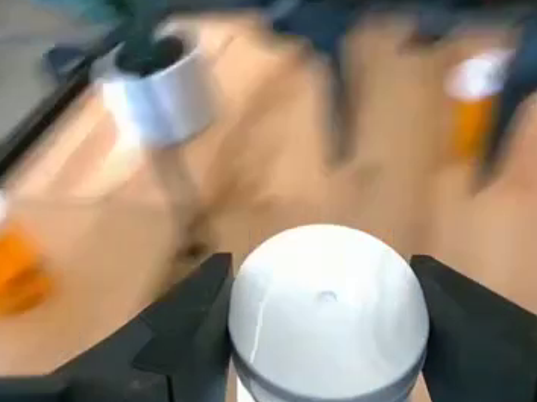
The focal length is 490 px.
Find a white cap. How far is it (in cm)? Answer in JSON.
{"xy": [328, 314], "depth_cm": 8.8}
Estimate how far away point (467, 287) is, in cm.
8.7
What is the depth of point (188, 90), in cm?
44.7
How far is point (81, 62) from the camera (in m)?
0.59
